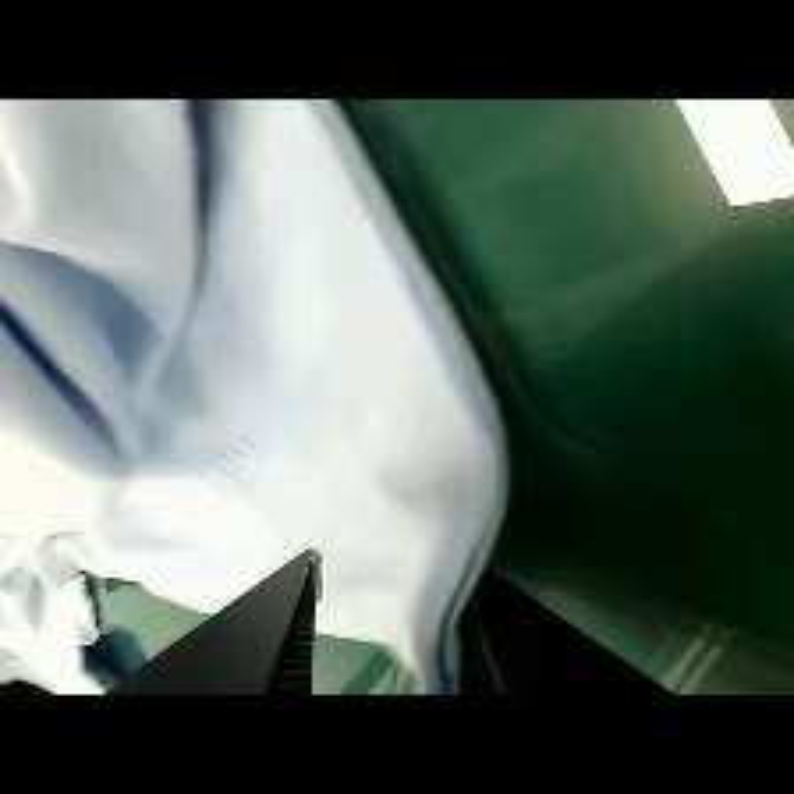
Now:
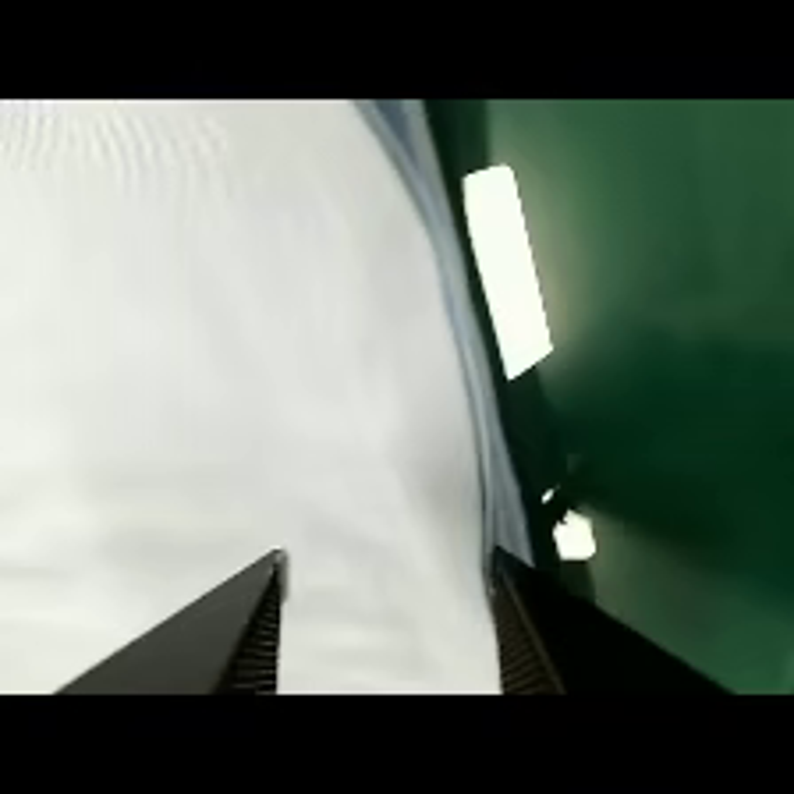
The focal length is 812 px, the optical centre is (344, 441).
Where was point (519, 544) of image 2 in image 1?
moved
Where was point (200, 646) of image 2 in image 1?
on the gripper
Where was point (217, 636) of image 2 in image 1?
on the gripper
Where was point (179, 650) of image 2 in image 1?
on the gripper
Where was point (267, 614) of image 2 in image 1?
on the gripper
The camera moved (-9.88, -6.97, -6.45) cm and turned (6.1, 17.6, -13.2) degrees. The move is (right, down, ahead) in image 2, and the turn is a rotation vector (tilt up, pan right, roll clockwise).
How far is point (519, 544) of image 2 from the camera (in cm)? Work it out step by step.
In image 1: it moved, so can't triangulate
Depth by eye ≈ 19.4 cm
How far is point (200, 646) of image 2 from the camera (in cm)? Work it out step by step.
In image 1: it moves with the camera, so can't triangulate
Depth by eye ≈ 14.2 cm
